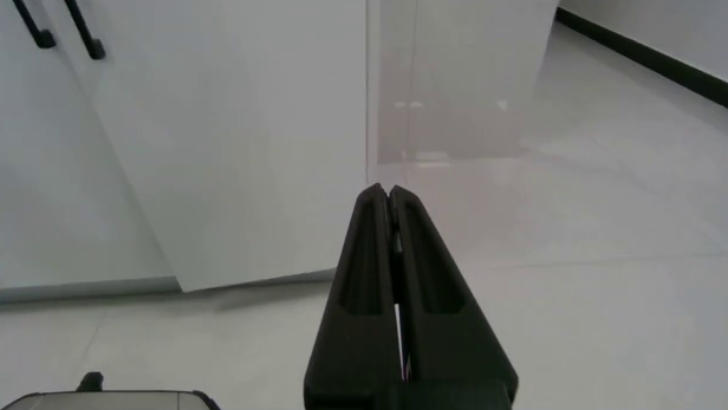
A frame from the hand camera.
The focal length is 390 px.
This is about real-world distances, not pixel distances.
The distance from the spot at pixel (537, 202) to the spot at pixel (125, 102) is 39 inches.
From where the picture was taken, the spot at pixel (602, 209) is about 42 inches away.
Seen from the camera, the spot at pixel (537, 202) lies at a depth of 43 inches.
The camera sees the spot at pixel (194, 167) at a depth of 25 inches.
